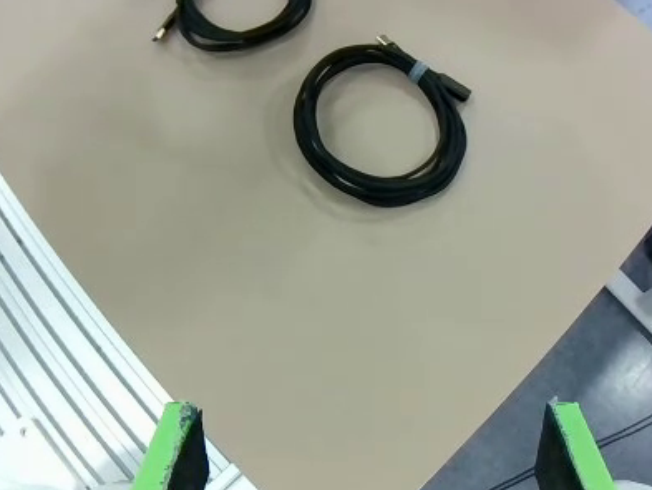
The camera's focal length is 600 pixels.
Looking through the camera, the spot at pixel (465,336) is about 453 millimeters away.
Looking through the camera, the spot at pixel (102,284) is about 468 millimeters away.
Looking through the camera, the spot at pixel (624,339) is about 1326 millimeters away.
